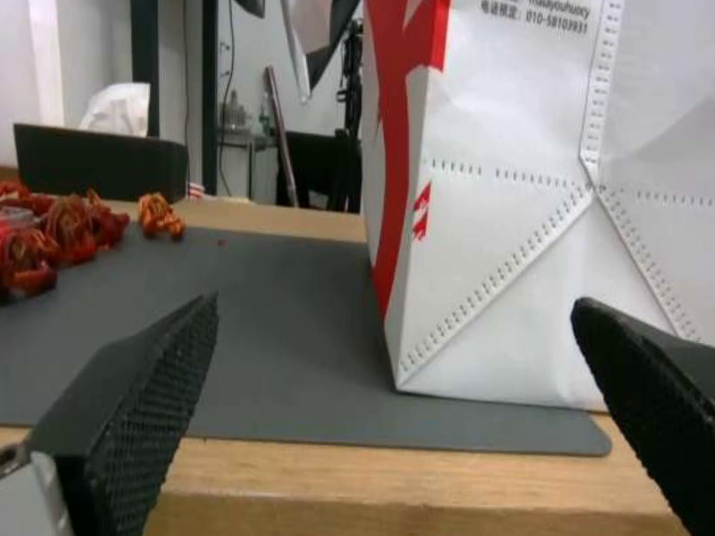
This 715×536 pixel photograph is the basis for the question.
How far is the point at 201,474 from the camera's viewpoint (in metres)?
0.177

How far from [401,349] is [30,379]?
201 millimetres

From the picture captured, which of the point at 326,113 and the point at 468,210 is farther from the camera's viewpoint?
the point at 326,113

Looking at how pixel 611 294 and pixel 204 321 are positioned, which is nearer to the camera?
pixel 204 321

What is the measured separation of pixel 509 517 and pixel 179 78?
124.3cm

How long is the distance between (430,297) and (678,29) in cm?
15.8

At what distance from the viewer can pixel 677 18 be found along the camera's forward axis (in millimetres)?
213

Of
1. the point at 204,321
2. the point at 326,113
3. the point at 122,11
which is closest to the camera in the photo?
the point at 204,321

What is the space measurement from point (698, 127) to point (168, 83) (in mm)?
1159

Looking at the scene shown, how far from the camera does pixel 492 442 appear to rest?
8.34 inches

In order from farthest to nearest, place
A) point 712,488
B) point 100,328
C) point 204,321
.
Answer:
point 100,328
point 204,321
point 712,488

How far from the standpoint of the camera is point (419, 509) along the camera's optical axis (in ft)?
0.568

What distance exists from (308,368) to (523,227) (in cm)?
13.9

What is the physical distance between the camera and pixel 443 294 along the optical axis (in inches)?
9.18

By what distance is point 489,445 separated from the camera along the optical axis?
20.9 centimetres

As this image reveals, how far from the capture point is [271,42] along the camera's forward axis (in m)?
2.855

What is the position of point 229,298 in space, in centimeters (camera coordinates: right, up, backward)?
(-10.6, -1.9, -35.4)

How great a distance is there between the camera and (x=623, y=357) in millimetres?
100

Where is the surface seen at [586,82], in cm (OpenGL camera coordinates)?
(11.7, 7.1, -21.9)

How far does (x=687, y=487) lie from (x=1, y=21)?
96.1 cm

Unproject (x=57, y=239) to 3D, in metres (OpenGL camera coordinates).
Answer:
(-0.280, 0.020, -0.395)

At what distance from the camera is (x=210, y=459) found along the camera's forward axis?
185 millimetres

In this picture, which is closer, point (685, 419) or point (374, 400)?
point (685, 419)
